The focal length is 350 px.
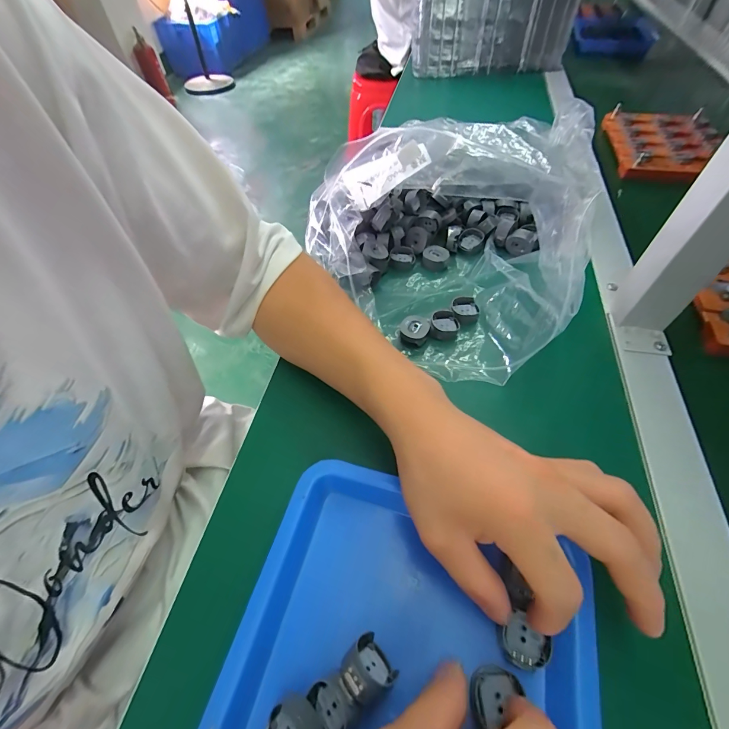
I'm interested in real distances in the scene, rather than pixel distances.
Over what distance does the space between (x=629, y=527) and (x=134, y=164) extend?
32.1cm

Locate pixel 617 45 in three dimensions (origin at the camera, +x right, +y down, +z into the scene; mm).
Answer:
(506, -638, 699)

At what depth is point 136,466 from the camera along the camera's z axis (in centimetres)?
23.1

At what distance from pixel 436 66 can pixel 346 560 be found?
894 mm

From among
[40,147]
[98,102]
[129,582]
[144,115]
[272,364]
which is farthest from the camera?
[272,364]

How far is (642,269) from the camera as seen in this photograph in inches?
12.33

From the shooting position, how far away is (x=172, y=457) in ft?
0.880

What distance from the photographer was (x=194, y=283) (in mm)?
258

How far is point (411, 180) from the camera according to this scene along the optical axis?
39.6cm

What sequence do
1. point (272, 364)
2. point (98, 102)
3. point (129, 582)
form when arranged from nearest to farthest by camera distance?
1. point (98, 102)
2. point (129, 582)
3. point (272, 364)

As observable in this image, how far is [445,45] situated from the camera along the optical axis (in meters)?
0.685

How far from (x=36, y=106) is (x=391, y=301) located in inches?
10.47

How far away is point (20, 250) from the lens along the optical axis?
159mm

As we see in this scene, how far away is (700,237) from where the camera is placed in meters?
0.248

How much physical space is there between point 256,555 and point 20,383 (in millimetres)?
181

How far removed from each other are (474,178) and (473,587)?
397 mm

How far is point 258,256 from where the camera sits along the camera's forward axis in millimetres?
276

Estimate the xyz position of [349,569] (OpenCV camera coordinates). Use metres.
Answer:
(-0.010, 0.135, 0.230)

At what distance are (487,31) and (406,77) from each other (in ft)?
0.598

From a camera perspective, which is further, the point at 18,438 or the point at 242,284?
the point at 242,284

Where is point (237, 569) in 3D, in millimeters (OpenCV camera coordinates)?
(-92, 149, 254)

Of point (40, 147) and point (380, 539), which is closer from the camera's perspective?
point (40, 147)
